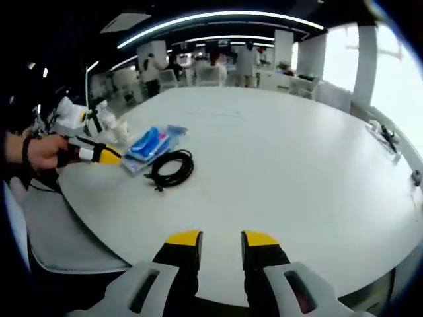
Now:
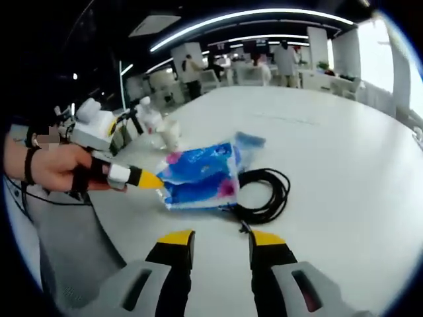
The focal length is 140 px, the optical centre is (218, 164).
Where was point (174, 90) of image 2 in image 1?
[134, 89]
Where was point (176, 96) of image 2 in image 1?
[136, 94]
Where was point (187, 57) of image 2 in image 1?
[149, 56]
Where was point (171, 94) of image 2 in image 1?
[131, 93]
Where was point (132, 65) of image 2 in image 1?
[98, 61]
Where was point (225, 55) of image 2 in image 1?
[188, 54]
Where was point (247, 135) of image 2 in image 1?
[175, 128]
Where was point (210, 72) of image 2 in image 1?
[169, 72]
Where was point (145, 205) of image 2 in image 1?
[101, 183]
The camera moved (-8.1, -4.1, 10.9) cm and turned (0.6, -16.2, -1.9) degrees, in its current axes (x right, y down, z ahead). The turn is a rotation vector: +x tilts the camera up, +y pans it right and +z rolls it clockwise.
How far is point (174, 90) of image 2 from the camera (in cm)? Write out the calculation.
In image 1: (134, 89)
Lens distortion: too large to triangulate
Depth by eye ≈ 354.2 cm
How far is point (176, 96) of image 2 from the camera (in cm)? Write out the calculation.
In image 1: (136, 94)
Lens distortion: too large to triangulate
Depth by eye ≈ 361.6 cm
